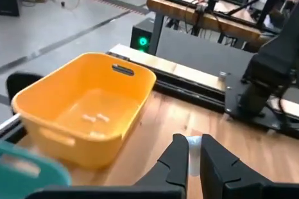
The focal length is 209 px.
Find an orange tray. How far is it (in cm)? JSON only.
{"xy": [83, 107], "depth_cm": 37.6}
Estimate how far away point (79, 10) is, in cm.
333.4
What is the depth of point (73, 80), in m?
0.36
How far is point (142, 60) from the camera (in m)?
0.60
